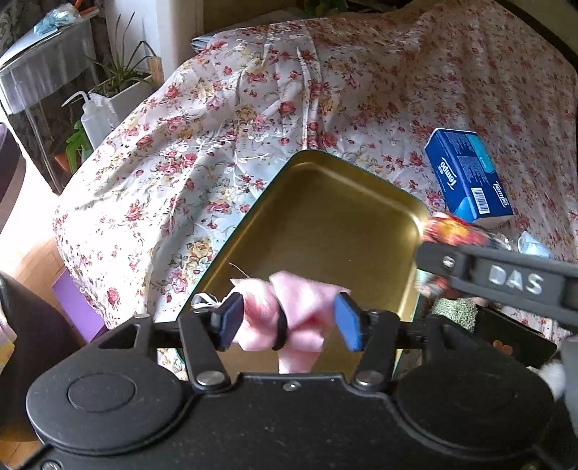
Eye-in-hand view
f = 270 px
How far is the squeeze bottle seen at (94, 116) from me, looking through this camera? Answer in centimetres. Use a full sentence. Seen from the camera, the squeeze bottle seen at (94, 116) lies at a depth of 42.6 centimetres.
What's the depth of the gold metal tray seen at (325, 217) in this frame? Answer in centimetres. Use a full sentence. The gold metal tray seen at (325, 217) has a depth from the camera of 33.1 centimetres.
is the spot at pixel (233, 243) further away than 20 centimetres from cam Yes.
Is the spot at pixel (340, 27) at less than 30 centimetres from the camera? No.
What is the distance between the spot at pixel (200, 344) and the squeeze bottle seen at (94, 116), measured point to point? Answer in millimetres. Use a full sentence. The vector from the spot at pixel (200, 344) to the squeeze bottle seen at (94, 116) has a length of 607 millimetres.
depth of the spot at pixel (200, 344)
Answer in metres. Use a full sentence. Measured from the camera, the spot at pixel (200, 344) is 0.076 metres away.
